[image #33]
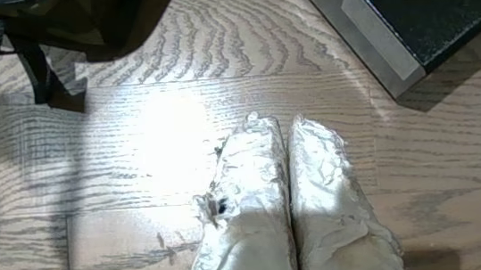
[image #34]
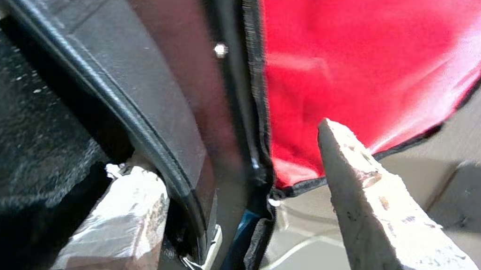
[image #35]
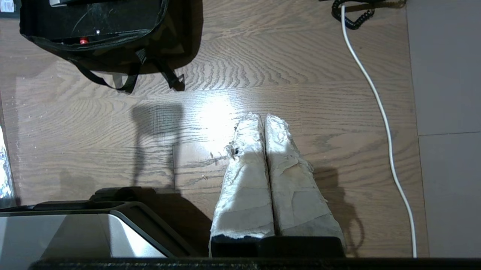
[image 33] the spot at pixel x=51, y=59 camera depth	0.636m
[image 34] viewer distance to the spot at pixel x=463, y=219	0.428m
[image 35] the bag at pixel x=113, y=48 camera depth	0.490m
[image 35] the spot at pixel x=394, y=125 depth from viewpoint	0.593m
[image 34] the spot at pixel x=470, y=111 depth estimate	0.308m
